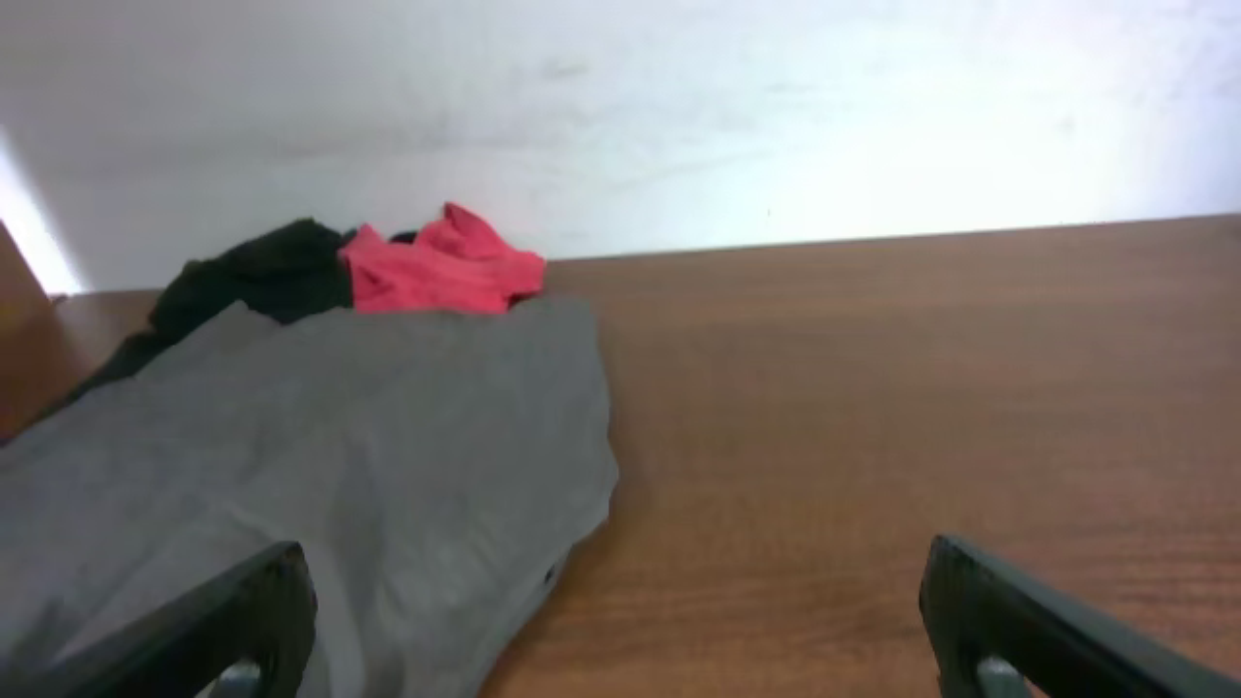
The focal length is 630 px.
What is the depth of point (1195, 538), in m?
0.294
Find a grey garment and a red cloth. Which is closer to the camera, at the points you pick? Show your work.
Grey garment: at (381, 437), depth ≈ 33.1 cm
Red cloth: at (454, 272), depth ≈ 53.3 cm
Depths: 33.1 < 53.3
Closer to the camera: grey garment
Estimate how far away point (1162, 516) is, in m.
0.306
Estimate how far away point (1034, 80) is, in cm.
54.6
